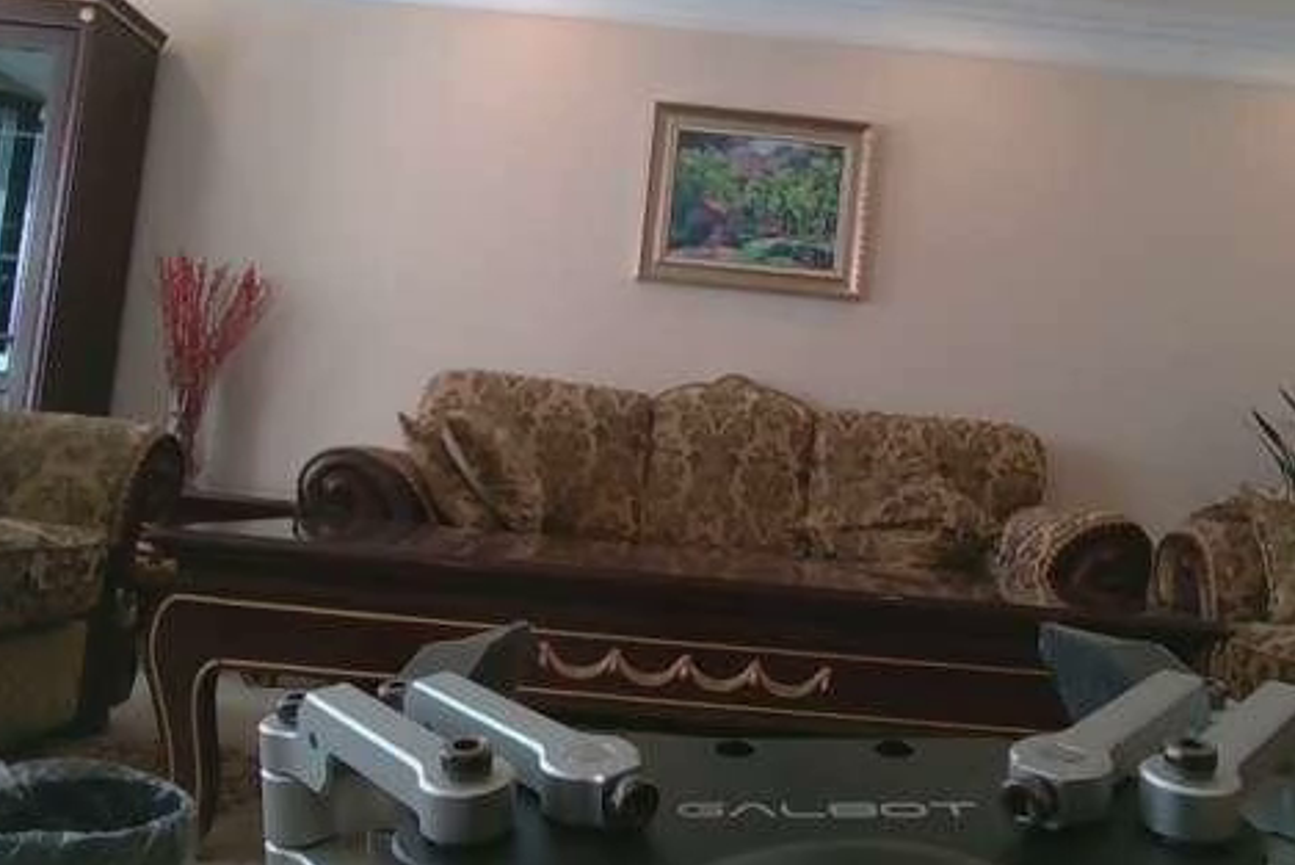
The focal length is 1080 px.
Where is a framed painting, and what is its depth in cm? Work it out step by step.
Position in the image: (755, 197)
Endpoints: (647, 190), (867, 212)
Span in the image = √((867 − 647)² + (212 − 190)²) = 221 px
Actual span ≈ 76.5 cm
Depth = focal length × actual span / span in the image = 1080 × 76.5 / 221 = 373.8 cm
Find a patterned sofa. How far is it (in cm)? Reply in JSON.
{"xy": [724, 468], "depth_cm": 337.9}
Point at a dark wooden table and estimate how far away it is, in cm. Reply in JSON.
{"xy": [614, 623], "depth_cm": 163.8}
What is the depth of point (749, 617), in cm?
163.8
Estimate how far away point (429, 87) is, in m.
3.78
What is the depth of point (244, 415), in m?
3.66
